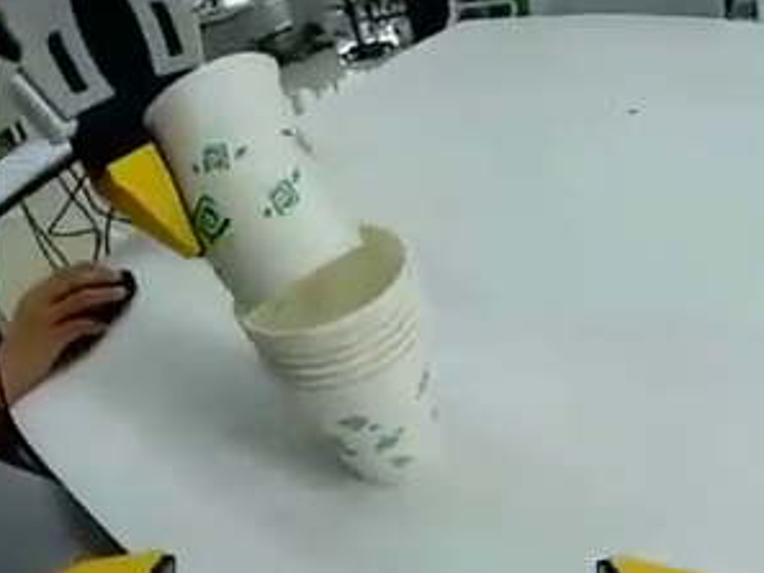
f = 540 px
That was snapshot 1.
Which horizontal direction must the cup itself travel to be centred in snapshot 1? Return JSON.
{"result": "right"}
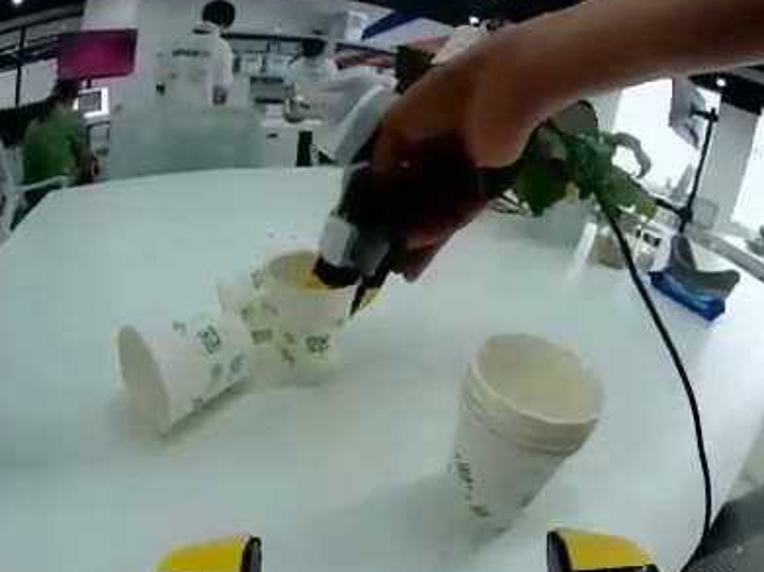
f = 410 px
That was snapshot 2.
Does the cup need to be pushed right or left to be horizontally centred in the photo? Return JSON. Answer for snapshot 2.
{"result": "left"}
